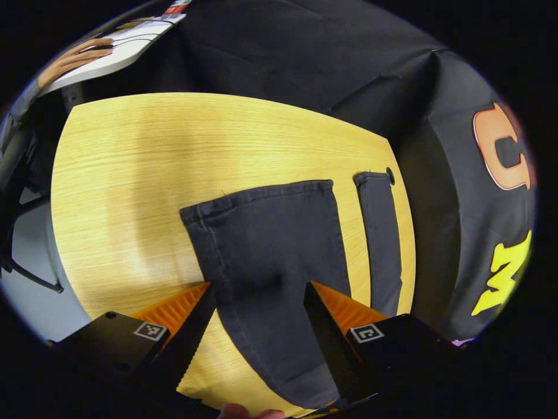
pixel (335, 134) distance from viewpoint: 11.8 in
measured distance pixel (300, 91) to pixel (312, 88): 1.8 in
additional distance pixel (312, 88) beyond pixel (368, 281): 8.9 in
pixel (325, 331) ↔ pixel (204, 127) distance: 8.4 in
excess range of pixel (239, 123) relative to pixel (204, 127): 1.0 in
